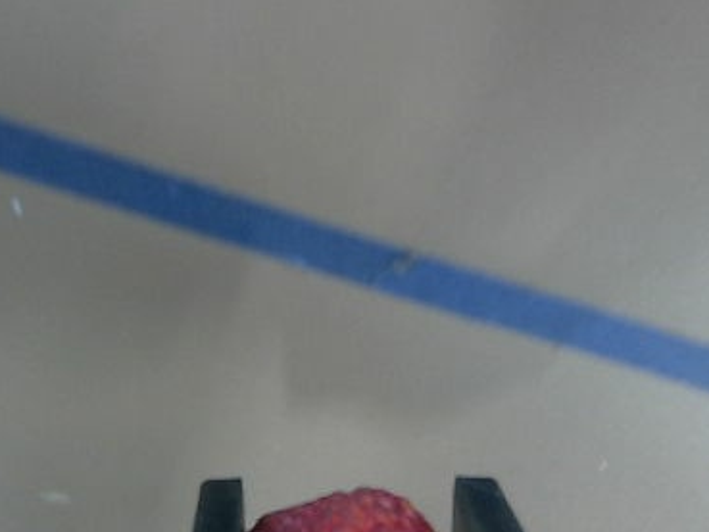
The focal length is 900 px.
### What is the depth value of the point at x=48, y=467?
It's roughly 18.5 centimeters from the lens.

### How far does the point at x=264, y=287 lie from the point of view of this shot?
17.4 centimeters, roughly.

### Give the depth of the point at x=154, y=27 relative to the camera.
About 15.2 centimeters.

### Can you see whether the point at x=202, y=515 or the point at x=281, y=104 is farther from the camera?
the point at x=281, y=104

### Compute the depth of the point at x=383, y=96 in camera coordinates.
Its depth is about 16.2 centimeters.

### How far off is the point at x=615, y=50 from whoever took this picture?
The point at x=615, y=50 sits about 16.5 centimeters away.

